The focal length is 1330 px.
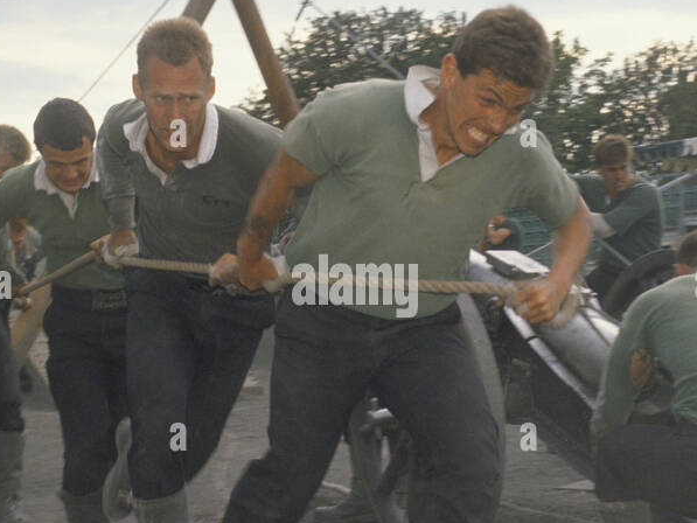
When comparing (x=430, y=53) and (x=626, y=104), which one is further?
(x=626, y=104)

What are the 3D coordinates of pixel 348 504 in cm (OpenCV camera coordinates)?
(0, 111, 600)

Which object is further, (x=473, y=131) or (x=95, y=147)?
(x=95, y=147)

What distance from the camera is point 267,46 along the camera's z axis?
12.7 meters

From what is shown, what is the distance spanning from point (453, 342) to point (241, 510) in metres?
0.77

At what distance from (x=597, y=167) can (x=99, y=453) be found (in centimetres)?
420

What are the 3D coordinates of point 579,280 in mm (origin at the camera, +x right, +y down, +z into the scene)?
(880, 74, 5075)

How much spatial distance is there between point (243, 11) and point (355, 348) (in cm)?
957

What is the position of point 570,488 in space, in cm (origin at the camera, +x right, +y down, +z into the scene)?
(112, 115, 668)

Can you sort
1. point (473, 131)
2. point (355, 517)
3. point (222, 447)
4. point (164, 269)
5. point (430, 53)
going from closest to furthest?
point (473, 131), point (164, 269), point (355, 517), point (222, 447), point (430, 53)

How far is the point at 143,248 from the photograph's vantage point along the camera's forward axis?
14.3ft

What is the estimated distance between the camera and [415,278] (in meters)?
3.56

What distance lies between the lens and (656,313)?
4.45 metres

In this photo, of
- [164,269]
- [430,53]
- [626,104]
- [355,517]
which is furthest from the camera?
[626,104]

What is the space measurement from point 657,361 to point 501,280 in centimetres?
92

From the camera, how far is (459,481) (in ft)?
11.4

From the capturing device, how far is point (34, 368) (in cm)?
1113

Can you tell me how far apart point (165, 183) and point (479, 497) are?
4.80ft

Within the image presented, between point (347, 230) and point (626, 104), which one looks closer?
point (347, 230)

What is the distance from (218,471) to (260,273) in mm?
4024

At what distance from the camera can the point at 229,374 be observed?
168 inches

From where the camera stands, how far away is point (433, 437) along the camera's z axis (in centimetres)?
349

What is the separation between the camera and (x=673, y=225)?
25776 mm
